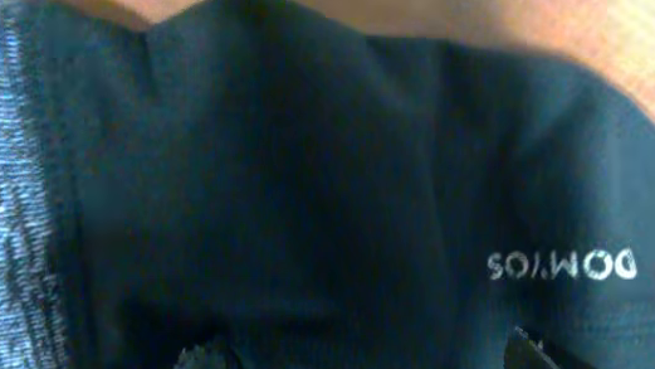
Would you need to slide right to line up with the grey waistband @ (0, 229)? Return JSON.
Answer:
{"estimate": false}
